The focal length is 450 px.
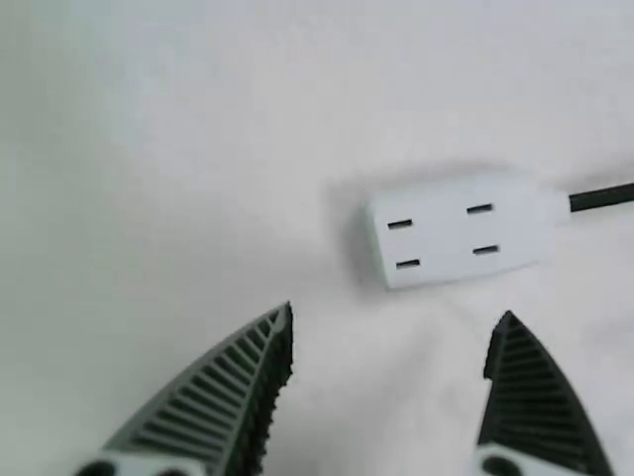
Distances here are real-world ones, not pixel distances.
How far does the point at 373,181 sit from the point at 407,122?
0.071 ft

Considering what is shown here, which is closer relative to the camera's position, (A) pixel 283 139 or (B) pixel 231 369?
(B) pixel 231 369

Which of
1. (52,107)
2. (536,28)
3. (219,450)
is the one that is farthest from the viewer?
(52,107)

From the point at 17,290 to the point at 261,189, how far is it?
0.364 ft

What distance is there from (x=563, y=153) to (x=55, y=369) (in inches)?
8.20

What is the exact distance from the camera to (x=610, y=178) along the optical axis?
139mm

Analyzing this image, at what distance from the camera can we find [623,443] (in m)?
0.161

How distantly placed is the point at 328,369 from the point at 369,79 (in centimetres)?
10.4

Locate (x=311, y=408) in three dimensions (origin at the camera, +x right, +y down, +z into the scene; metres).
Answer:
(-0.002, 0.066, 0.176)

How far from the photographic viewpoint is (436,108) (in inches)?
5.53

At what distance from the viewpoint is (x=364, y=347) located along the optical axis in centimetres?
16.6

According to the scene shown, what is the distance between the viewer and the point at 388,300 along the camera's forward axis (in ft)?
0.524

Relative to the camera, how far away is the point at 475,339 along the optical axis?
15.9 cm

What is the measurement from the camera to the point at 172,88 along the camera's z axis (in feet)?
0.494

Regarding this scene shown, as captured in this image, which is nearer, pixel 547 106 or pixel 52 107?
pixel 547 106

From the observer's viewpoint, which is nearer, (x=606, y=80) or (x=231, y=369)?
(x=231, y=369)

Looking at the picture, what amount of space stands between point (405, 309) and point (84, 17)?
0.482 feet

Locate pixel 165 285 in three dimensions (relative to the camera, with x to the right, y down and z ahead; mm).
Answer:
(-58, 17, 171)

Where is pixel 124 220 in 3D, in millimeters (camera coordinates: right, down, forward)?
(-71, -7, 166)

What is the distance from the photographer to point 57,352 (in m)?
0.186

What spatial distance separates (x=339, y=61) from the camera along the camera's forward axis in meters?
0.141

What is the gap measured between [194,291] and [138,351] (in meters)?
0.037

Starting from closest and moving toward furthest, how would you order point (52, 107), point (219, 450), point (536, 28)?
point (219, 450) < point (536, 28) < point (52, 107)
